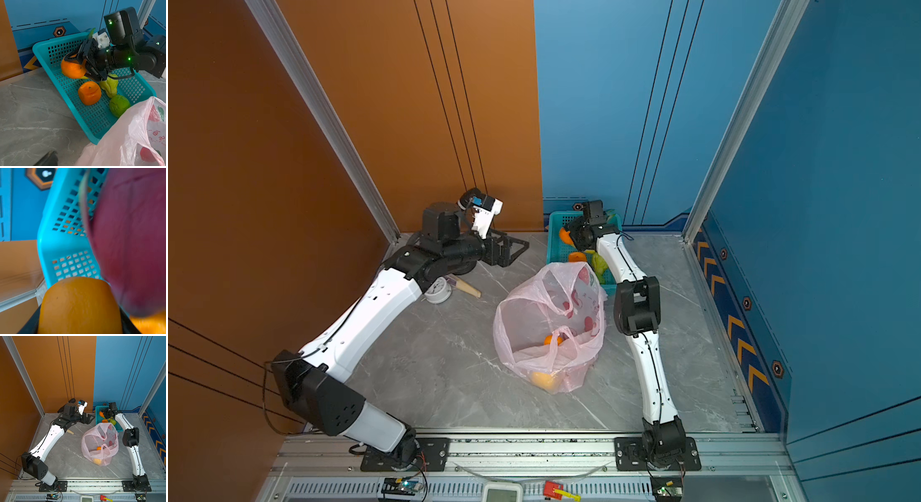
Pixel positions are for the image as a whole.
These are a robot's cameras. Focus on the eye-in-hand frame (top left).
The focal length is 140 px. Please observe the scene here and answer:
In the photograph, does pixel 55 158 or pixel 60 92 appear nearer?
pixel 55 158

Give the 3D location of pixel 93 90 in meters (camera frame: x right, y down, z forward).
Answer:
(0.040, 0.024, 0.471)

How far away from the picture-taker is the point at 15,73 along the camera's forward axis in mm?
562

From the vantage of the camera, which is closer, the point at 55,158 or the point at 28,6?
the point at 55,158

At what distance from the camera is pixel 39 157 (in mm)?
404

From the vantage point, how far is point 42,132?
1.441ft

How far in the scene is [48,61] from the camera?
53.1cm

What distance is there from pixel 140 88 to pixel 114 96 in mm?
101

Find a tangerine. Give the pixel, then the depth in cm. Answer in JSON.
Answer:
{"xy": [71, 70], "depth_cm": 43.4}

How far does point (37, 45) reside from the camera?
0.481m

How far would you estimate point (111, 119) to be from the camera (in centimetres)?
47.2

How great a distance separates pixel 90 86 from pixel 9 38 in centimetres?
25.5

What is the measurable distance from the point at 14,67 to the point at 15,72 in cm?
2.2

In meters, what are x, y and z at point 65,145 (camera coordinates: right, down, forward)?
(-0.041, 0.162, 0.422)

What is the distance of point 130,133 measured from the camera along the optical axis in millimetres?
215

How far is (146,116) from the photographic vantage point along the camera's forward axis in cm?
25.5

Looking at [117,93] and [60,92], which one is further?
[117,93]

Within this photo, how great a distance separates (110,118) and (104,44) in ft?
0.756

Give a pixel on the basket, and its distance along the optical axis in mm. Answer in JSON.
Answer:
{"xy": [41, 52], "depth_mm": 492}
